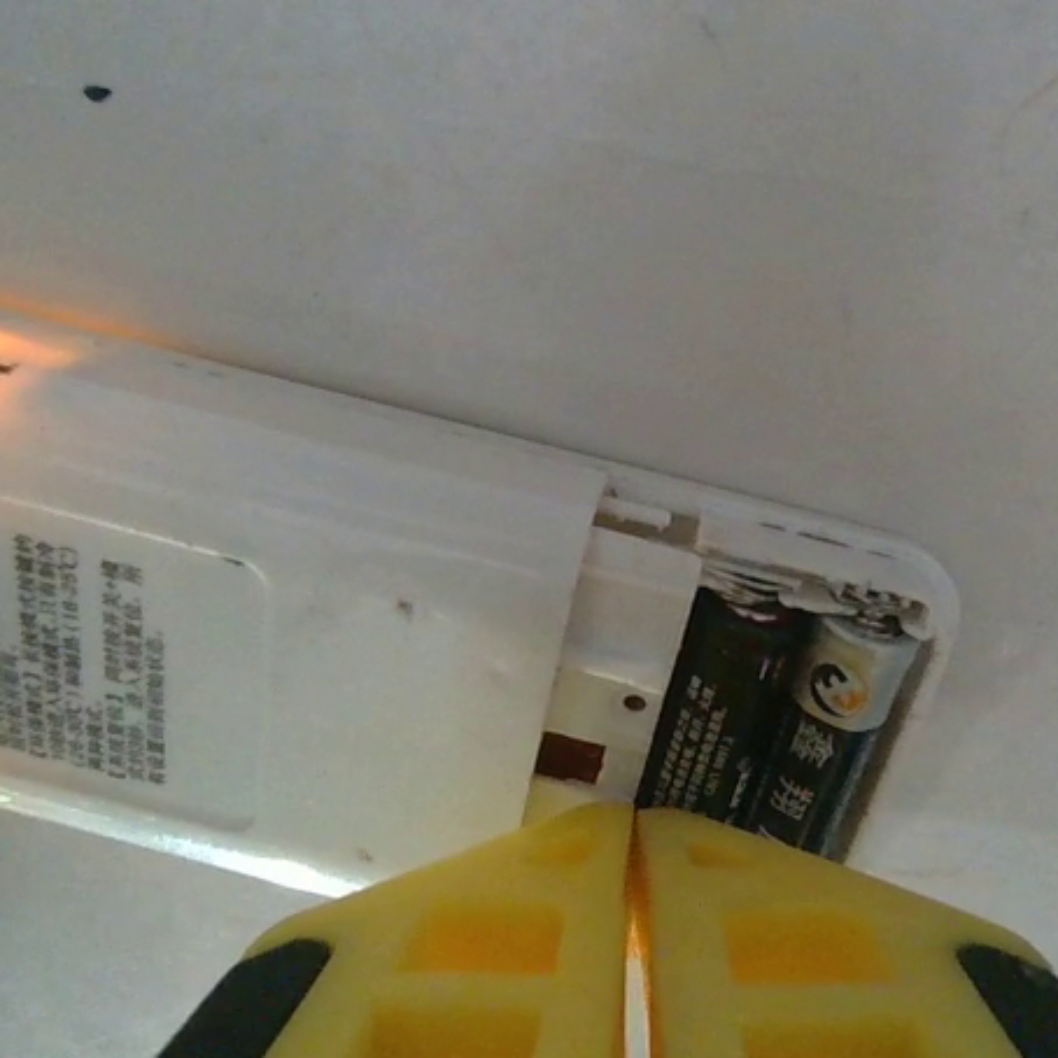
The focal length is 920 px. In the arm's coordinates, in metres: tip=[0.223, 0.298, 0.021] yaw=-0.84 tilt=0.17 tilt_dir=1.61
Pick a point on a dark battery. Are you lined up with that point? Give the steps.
Dark battery: pixel (723, 697)
Where the gripper would land: (654, 781)
Offset right in the picture ≈ 0.007 m
Offset up in the picture ≈ 0.020 m
Picture right, in the arm's axes = (cos(yaw), sin(yaw)) = (cos(-0.84), sin(-0.84)) = (0.667, -0.745)
Picture up, in the arm's axes = (-sin(yaw), cos(yaw)) = (0.745, 0.667)
Move = offset right × picture right + offset up × picture up = 0.007 × (0.667, -0.745) + 0.020 × (0.745, 0.667) = (0.020, 0.008) m
Goal = tip + move = (0.223, 0.298) + (0.020, 0.008) = (0.243, 0.306) m
Length of the move = √(0.020² + 0.008²) = 0.022 m
Lined up (within 0.02 m)? 0.022 ≥ 0.02, so no
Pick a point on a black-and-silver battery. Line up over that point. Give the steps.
Black-and-silver battery: pixel (849, 674)
Where the gripper would land: (654, 781)
Offset right in the picture ≈ 0.019 m
Offset up in the picture ≈ 0.024 m
Picture right, in the arm's axes = (cos(yaw), sin(yaw)) = (cos(-0.84), sin(-0.84)) = (0.667, -0.745)
Picture up, in the arm's axes = (-sin(yaw), cos(yaw)) = (0.745, 0.667)
Move = offset right × picture right + offset up × picture up = 0.019 × (0.667, -0.745) + 0.024 × (0.745, 0.667) = (0.031, 0.002) m
Goal = tip + move = (0.223, 0.298) + (0.031, 0.002) = (0.254, 0.300) m
Length of the move = √(0.031² + 0.002²) = 0.031 m
Lined up already (within 0.02 m)? 0.031 ≥ 0.02, so no
